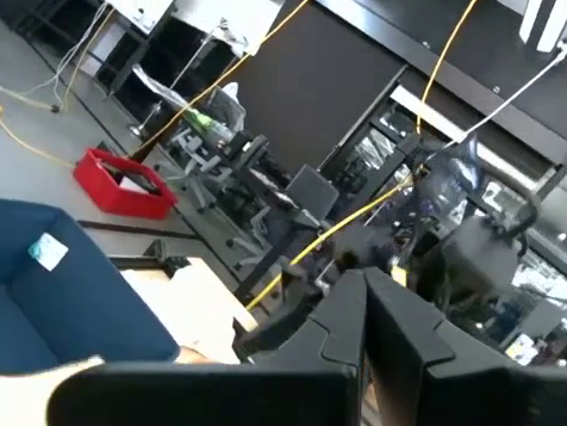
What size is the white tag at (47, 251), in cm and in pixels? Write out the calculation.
Real size ≈ 4.0 cm
Edges: (38, 262), (58, 240)
Size in pixels = sqrt((58 - 38)^2 + (262 - 240)^2) = 30 px
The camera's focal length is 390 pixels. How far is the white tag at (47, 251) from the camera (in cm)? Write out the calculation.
Distance = focal length * real size / size in pixels = 390 * 4.0 / 30 = 52.0 cm
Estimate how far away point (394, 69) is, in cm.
344.0
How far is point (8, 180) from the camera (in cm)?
195.0
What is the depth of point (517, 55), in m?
3.17
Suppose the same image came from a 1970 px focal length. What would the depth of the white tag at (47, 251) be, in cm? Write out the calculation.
Distance = focal length * real size / size in pixels = 1970 * 4.0 / 30 = 262.7 cm
